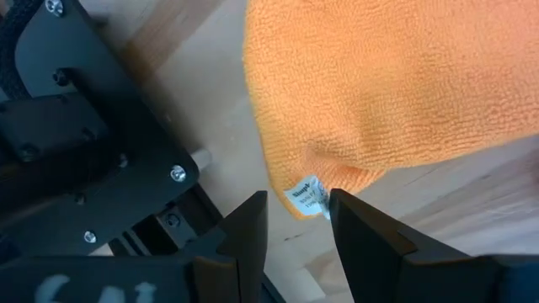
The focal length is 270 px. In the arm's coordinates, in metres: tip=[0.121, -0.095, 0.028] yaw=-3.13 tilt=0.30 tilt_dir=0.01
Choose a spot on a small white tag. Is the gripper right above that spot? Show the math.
Small white tag: pixel (307, 196)
Going straight down, the gripper lands at: (300, 194)
Error right in the picture: about 0.003 m
Error up in the picture: about -0.001 m
Picture right, in the arm's axes = (cos(yaw), sin(yaw)) = (cos(-3.13), sin(-3.13)) = (-1.000, -0.012)
Picture up, in the arm's axes = (-sin(yaw), cos(yaw)) = (0.012, -1.000)
Move = error right * picture right + error up * picture up = 0.003 * (-1.000, -0.012) + (-0.001) * (0.012, -1.000) = (-0.003, 0.001) m
Goal = tip + move = (0.121, -0.095) + (-0.003, 0.001) = (0.118, -0.094) m
Length of the move = sqrt((-0.003)^2 + 0.001^2) = 0.003 m
Lined up (within 0.02 m)? 0.003 < 0.02, so yes
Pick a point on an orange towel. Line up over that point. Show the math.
Orange towel: pixel (393, 83)
Going straight down, the gripper lands at: (300, 194)
Error right in the picture: about 0.033 m
Error up in the picture: about 0.045 m
Picture right, in the arm's axes = (cos(yaw), sin(yaw)) = (cos(-3.13), sin(-3.13)) = (-1.000, -0.012)
Picture up, in the arm's axes = (-sin(yaw), cos(yaw)) = (0.012, -1.000)
Move = error right * picture right + error up * picture up = 0.033 * (-1.000, -0.012) + 0.045 * (0.012, -1.000) = (-0.032, -0.045) m
Goal = tip + move = (0.121, -0.095) + (-0.032, -0.045) = (0.089, -0.140) m
Length of the move = sqrt((-0.032)^2 + (-0.045)^2) = 0.055 m
Already lined up (within 0.02 m)? 0.055 >= 0.02, so no
